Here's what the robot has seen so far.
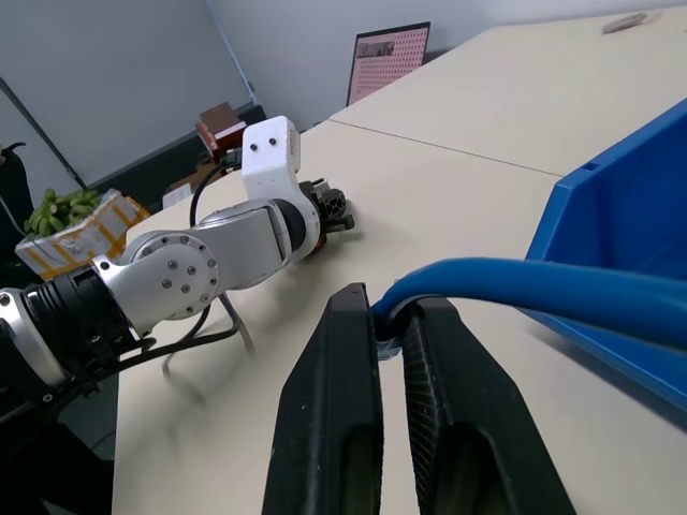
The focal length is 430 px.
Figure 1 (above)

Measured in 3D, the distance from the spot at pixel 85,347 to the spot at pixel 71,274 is 1.8 in.
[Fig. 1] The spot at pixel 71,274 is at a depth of 9.7 in.
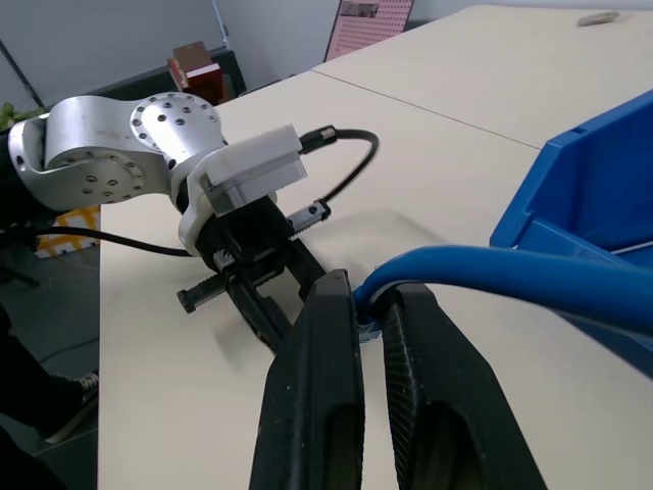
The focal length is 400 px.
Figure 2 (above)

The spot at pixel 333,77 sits 26.8 in from the camera.
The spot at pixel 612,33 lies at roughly 20.6 in from the camera.
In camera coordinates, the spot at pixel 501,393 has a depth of 2.5 in.
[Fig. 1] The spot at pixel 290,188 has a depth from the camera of 13.5 in.
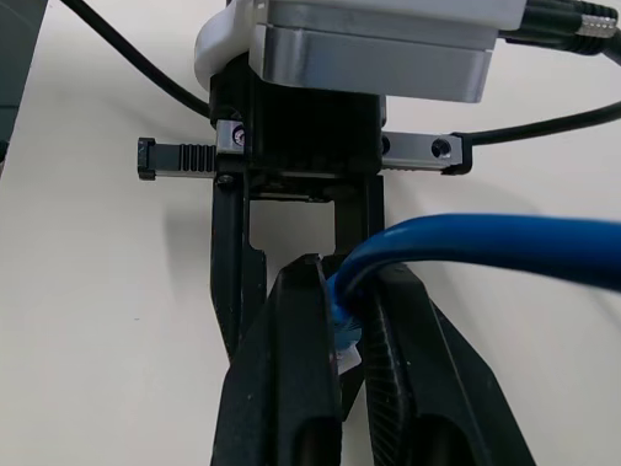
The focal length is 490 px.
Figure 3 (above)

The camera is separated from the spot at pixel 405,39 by 3.2 in.
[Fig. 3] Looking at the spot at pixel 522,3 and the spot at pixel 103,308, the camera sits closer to the spot at pixel 522,3.
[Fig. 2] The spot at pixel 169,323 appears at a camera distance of 11.3 in.
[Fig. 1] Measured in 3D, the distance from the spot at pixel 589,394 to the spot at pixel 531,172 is 8.8 in.
